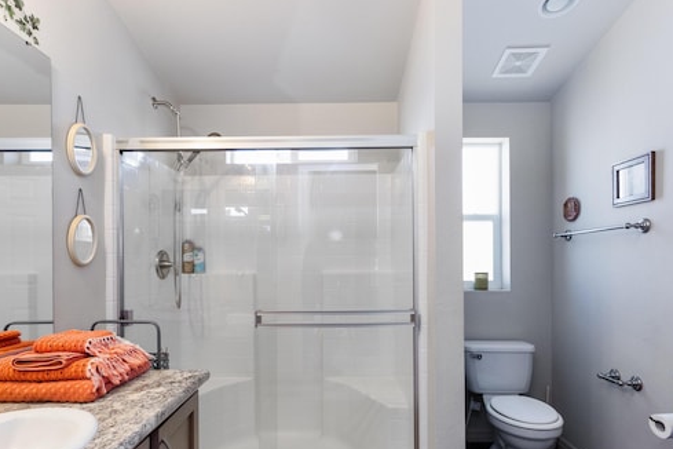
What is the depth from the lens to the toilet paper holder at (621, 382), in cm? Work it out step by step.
Edge pixels: (597, 373), (643, 388)
True span across the line of sight ≈ 24.5 cm
Span in pixels = sqrt((643 - 597)^2 + (388 - 373)^2) = 48 px
Focal length ≈ 360 px
Depth = focal length * true span / span in pixels = 360 * 24.5 / 48 = 183.8 cm
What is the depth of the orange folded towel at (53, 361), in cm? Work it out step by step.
Edge pixels: (12, 358), (86, 357)
True span across the line of sight ≈ 21.4 cm
Span in pixels = sqrt((86 - 12)^2 + (358 - 357)^2) = 74 px
Depth = focal length * true span / span in pixels = 360 * 21.4 / 74 = 104.1 cm
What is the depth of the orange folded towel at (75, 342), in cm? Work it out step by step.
Edge pixels: (34, 341), (113, 343)
True span across the line of sight ≈ 24.4 cm
Span in pixels = sqrt((113 - 34)^2 + (343 - 341)^2) = 79 px
Depth = focal length * true span / span in pixels = 360 * 24.4 / 79 = 111.2 cm
